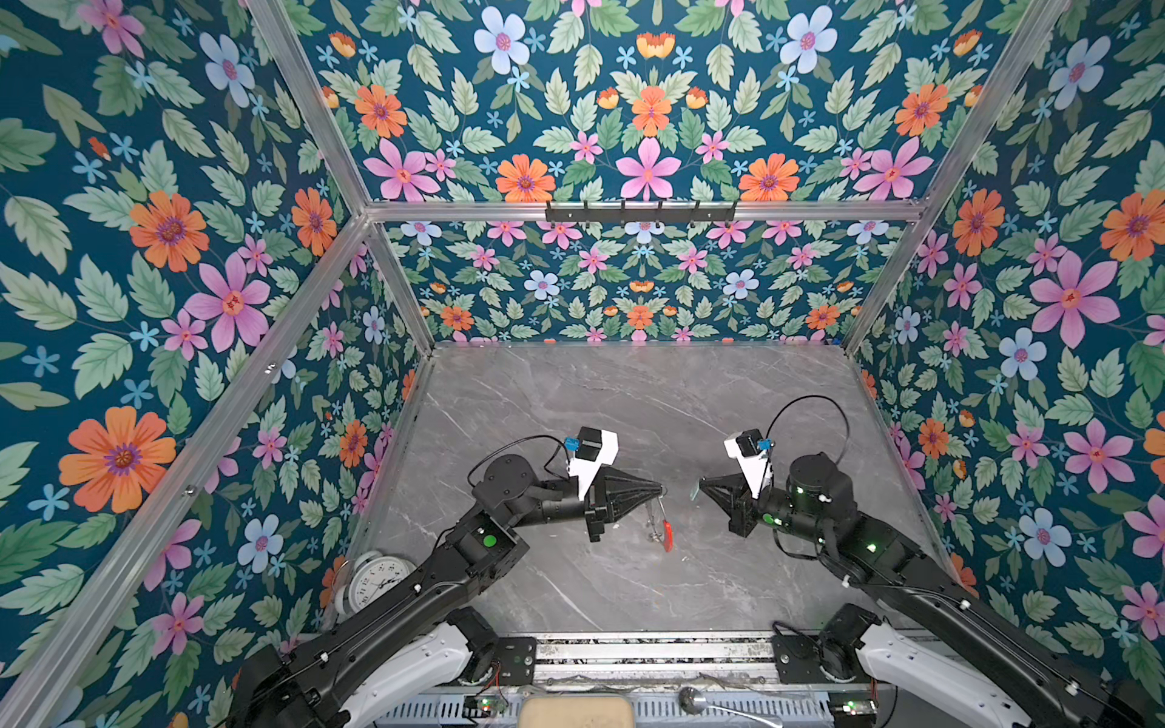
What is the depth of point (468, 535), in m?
0.55
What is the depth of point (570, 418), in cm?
108.1
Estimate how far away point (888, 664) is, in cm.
59.7
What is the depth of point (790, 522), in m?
0.61
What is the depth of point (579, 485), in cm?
57.7
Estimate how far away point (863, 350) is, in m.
1.24
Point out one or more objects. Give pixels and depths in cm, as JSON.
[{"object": "aluminium base rail", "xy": [751, 659], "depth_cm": 76.7}]
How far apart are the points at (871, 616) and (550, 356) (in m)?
0.90
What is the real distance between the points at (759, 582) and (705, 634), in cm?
14.3
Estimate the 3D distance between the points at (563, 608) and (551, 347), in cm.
67.8
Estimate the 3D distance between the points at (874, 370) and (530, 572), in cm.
98.6
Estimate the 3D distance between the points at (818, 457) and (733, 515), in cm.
15.8
